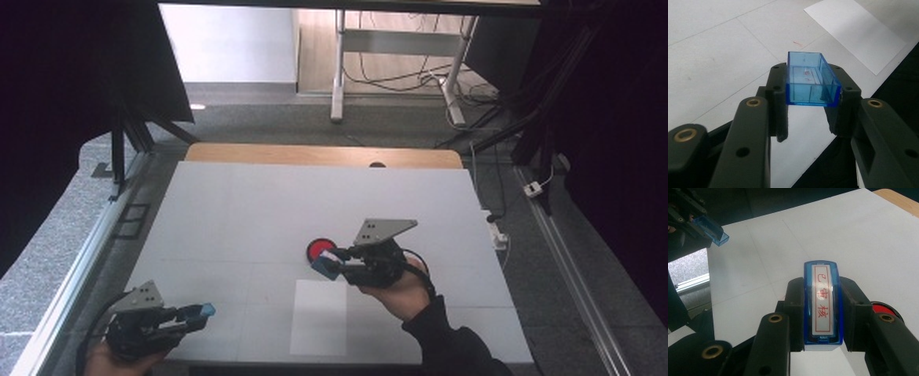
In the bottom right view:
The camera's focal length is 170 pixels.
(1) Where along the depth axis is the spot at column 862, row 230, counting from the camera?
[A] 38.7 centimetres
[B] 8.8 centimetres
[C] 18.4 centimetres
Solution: [A] 38.7 centimetres
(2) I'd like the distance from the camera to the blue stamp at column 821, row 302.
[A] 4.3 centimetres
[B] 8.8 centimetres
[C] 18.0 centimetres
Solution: [B] 8.8 centimetres
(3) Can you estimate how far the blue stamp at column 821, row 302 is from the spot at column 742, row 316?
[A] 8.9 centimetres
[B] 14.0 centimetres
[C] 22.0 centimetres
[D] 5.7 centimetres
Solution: [C] 22.0 centimetres
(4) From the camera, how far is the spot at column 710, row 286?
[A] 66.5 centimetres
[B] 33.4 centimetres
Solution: [B] 33.4 centimetres
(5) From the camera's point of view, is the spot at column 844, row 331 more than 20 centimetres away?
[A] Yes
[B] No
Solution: [B] No
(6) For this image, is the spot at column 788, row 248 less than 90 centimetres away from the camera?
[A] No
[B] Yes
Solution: [B] Yes
